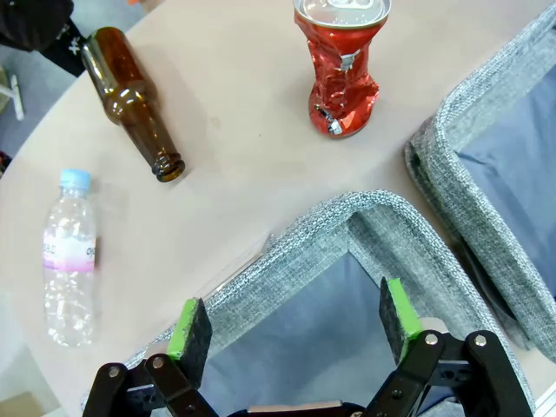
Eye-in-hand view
**Question:** Is distance camera to the surface at (111, 357) smaller than 22 centimetres? True or false?
**Answer:** False.

**Question:** Not the pixel distance, the real one: how far is the red can at (343, 71) from the small capped plastic bottle at (69, 255)? I need it in cm. Number only.
**Answer:** 26.3

**Question:** What's the depth of the red can at (343, 71) in this frame? I need it in cm. Number only.
**Answer:** 17.4

**Question:** How much greater is the camera distance to the small capped plastic bottle at (69, 255) than to the surface at (439, 378)? I need it in cm. Number only.
**Answer:** 14.6

**Question:** the depth at the surface at (109, 268)? I need it in cm. Number only.
**Answer:** 27.7

**Question:** Estimate, in the real 3D scene, the distance from the surface at (436, 304) to the surface at (343, 355). I need it in cm. Number only.
**Answer:** 8.8

**Question:** From this vantage point, how far off is the surface at (343, 355)? I need it in cm. Number only.
**Answer:** 22.8

